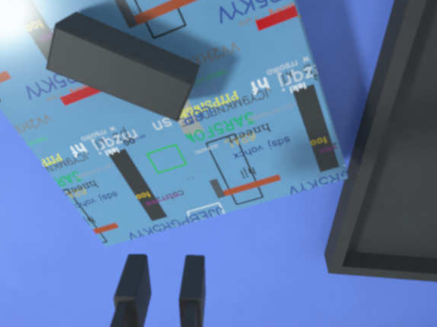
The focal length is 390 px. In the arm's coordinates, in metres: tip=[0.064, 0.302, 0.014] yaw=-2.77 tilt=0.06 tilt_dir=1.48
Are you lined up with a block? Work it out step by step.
Block: pixel (121, 65)
Going straight down, the gripper lands at: (192, 165)
Gap right in the image: about -0.022 m
Gap up in the image: about 0.061 m
Image right, in the arm's axes = (cos(yaw), sin(yaw)) = (cos(-2.77), sin(-2.77)) = (-0.932, -0.363)
Image up, in the arm's axes = (-sin(yaw), cos(yaw)) = (0.363, -0.932)
Move = gap right * image right + gap up * image up = -0.022 * (-0.932, -0.363) + 0.061 * (0.363, -0.932) = (0.043, -0.049) m
Target = tip + move = (0.064, 0.302) + (0.043, -0.049) = (0.107, 0.253) m
Distance to move = sqrt(0.043^2 + (-0.049)^2) = 0.065 m
Lined up (within 0.02 m)? 0.065 >= 0.02, so no
